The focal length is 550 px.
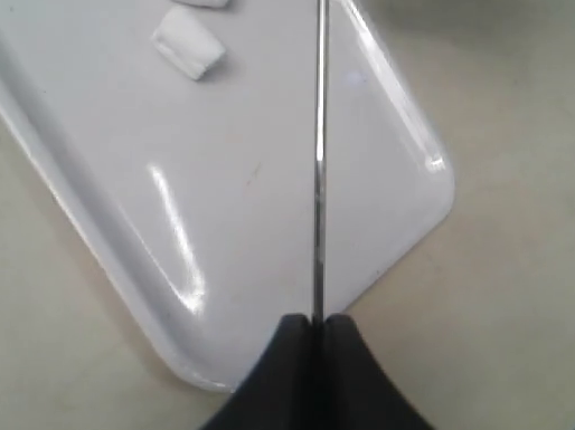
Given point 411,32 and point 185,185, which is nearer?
point 185,185

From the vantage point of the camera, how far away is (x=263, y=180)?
0.753 feet

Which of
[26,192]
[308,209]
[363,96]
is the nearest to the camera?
[26,192]

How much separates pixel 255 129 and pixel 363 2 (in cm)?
11.0

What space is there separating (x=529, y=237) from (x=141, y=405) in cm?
24.0

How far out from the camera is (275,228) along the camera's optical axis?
227mm

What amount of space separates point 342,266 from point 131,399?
10.1 centimetres

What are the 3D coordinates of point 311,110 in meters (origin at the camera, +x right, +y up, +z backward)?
(0.011, 0.049, -0.253)

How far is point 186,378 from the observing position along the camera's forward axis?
189mm

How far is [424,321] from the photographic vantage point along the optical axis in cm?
26.3

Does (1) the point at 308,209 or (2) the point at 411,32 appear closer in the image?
(1) the point at 308,209

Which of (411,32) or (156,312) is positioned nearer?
(156,312)

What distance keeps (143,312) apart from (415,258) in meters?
0.139

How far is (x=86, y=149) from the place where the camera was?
0.195 m

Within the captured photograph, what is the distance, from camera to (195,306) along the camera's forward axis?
0.201 meters

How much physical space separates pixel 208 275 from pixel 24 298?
0.061 m

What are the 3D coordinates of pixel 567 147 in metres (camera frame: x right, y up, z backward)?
(0.190, 0.046, -0.368)

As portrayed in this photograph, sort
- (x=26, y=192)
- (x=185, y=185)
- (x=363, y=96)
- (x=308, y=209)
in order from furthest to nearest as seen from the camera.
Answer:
(x=363, y=96)
(x=308, y=209)
(x=185, y=185)
(x=26, y=192)

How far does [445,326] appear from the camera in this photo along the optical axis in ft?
0.884

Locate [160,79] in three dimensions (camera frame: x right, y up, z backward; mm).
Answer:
(-49, 52, -216)

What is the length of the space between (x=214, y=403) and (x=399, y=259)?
0.369 feet

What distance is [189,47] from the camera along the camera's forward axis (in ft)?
0.678

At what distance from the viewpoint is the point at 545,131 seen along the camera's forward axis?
358 mm
